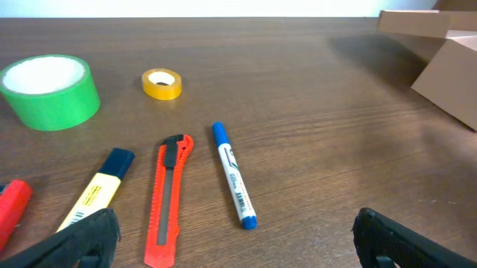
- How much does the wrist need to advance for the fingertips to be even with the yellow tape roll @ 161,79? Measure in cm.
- Approx. 29.3 cm.
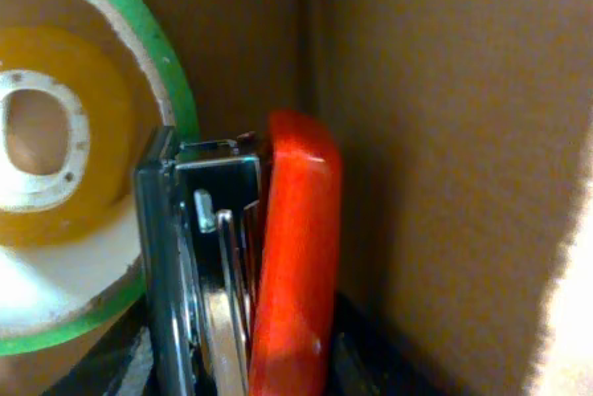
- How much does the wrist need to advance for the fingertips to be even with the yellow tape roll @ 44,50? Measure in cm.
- Approx. 4.2 cm.
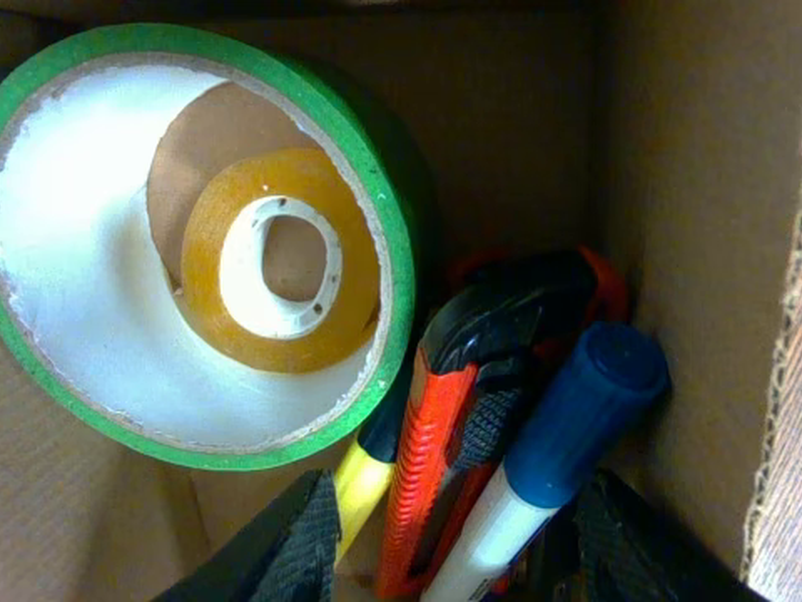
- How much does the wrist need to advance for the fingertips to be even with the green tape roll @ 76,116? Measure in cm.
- Approx. 4.8 cm.
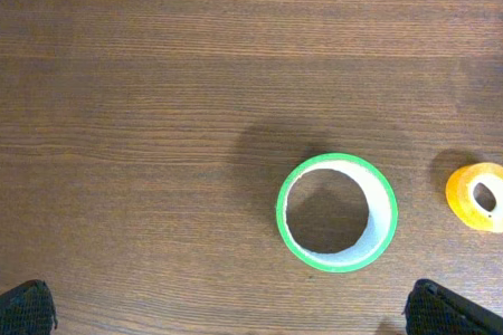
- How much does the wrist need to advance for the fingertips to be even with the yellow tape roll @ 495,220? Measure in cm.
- Approx. 17.4 cm.
